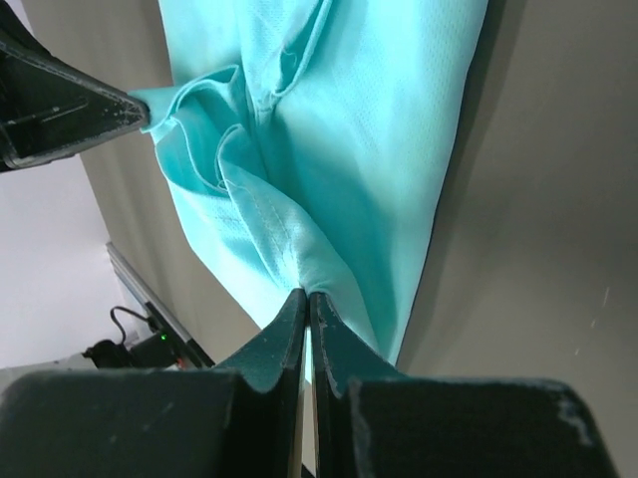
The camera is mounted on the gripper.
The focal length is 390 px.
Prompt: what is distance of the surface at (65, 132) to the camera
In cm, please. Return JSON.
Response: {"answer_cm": 23.8}

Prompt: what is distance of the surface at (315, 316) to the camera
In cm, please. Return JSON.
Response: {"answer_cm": 11.2}

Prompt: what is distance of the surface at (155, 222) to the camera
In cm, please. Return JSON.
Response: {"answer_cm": 47.5}

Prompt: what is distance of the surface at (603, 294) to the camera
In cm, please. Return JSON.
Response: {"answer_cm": 12.7}

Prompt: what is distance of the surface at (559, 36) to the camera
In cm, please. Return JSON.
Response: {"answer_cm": 10.8}

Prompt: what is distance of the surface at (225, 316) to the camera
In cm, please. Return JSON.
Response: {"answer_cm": 42.1}

